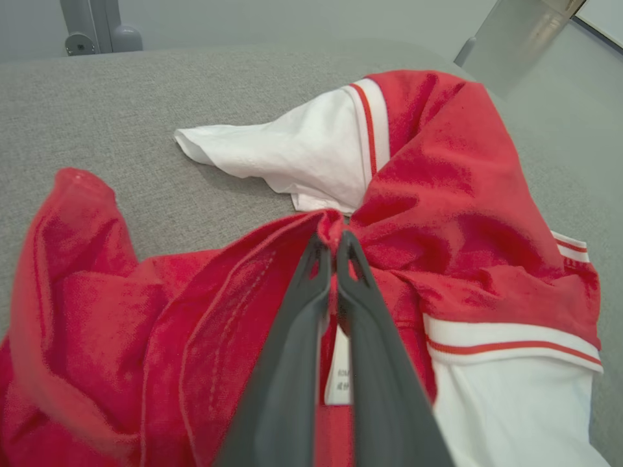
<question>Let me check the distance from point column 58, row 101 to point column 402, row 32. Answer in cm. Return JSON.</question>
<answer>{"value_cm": 81.2}</answer>
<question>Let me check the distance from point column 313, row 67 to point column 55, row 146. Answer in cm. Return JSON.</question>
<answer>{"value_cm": 23.1}</answer>
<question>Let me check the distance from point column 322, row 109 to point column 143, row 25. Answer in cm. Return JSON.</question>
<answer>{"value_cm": 47.6}</answer>
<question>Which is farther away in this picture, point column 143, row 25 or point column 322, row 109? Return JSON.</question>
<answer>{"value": "point column 143, row 25"}</answer>
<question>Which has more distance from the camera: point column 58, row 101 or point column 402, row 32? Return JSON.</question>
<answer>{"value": "point column 402, row 32"}</answer>
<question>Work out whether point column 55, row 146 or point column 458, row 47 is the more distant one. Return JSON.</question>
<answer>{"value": "point column 458, row 47"}</answer>
